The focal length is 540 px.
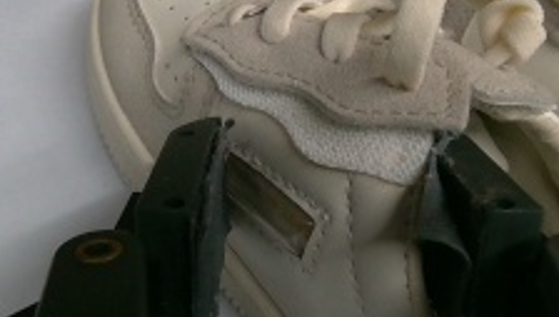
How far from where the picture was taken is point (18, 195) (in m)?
0.134

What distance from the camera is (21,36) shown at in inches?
6.17

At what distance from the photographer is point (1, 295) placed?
12.2 cm

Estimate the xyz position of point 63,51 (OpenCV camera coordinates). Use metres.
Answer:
(-0.064, -0.032, 0.159)

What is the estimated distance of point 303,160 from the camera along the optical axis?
0.086 meters

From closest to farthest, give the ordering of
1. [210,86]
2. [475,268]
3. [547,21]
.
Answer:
[475,268] < [210,86] < [547,21]

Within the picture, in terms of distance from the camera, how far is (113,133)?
12.6cm

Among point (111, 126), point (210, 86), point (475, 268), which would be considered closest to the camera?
point (475, 268)

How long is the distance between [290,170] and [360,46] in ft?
0.080

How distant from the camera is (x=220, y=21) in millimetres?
103

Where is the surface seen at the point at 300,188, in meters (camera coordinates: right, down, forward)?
(0.003, 0.005, 0.087)

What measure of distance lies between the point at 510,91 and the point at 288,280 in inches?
1.91

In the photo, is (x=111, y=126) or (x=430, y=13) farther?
(x=111, y=126)

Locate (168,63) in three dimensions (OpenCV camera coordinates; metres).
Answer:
(-0.022, -0.019, 0.107)

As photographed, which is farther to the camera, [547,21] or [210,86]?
[547,21]

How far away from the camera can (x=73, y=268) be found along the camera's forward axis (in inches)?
2.54

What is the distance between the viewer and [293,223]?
0.089 m

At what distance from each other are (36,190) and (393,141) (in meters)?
0.095

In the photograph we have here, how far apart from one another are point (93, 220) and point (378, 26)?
8.6 centimetres

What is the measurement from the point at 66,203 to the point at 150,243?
2.93 inches

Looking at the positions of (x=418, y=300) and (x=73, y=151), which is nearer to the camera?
(x=418, y=300)

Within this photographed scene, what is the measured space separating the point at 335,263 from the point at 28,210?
0.085 m

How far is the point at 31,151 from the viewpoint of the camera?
14.1 cm
